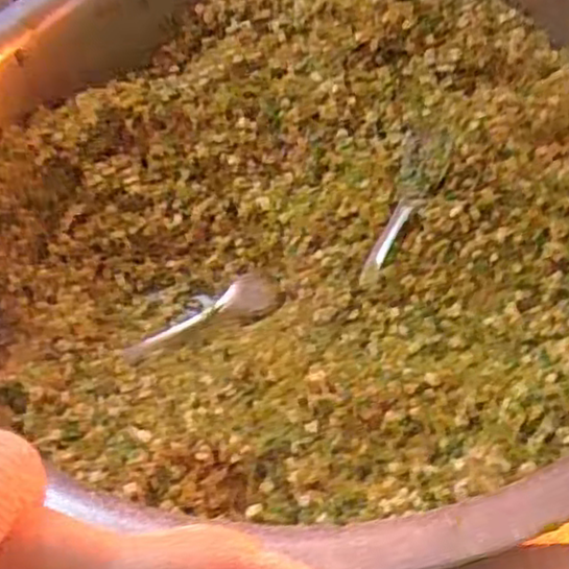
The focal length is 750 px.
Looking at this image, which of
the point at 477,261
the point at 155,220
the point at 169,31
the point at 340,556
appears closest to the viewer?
the point at 340,556

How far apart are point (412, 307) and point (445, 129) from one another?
0.177m

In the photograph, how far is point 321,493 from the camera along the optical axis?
0.530 meters

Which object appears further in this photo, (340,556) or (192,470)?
(192,470)

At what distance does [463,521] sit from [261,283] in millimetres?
363

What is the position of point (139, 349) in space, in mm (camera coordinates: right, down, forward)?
(-136, 62, 710)

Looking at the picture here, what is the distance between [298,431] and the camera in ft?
1.820

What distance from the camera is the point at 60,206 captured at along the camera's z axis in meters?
0.773

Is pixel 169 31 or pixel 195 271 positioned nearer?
pixel 195 271

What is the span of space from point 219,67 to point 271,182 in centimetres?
13.6

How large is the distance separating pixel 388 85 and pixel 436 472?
43.3cm

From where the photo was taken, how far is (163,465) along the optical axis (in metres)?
0.541

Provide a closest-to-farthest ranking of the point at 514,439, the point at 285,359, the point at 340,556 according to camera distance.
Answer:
the point at 340,556 → the point at 514,439 → the point at 285,359

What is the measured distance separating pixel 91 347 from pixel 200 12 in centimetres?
40.1

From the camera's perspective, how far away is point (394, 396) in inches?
22.06

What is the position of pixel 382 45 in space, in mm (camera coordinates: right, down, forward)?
(104, -250, 800)

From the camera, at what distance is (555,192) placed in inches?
27.62

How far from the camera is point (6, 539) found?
1.033 ft

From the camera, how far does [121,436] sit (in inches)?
22.29

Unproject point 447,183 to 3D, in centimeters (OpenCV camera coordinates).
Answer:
(15.6, -9.6, 71.1)

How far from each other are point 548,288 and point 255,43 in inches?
16.21

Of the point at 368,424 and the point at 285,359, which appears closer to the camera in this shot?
the point at 368,424

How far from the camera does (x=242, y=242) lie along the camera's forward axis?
2.585 ft
